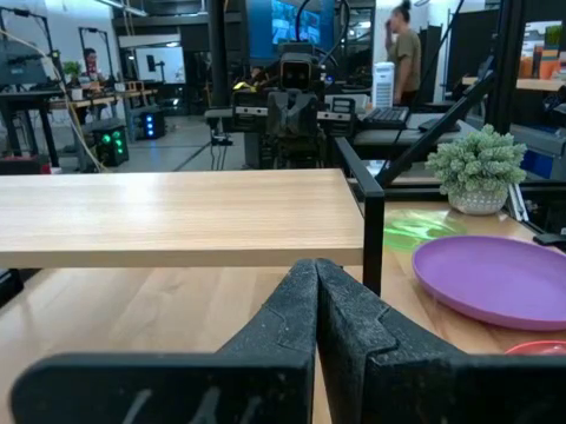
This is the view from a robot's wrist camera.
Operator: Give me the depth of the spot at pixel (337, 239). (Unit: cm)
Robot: 22.6
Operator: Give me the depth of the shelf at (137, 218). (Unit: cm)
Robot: 27.2
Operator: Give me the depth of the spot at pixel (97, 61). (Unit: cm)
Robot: 424.5
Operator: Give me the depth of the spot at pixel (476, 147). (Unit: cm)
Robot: 62.4
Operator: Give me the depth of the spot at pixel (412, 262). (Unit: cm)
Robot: 45.6
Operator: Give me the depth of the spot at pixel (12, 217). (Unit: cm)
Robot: 28.1
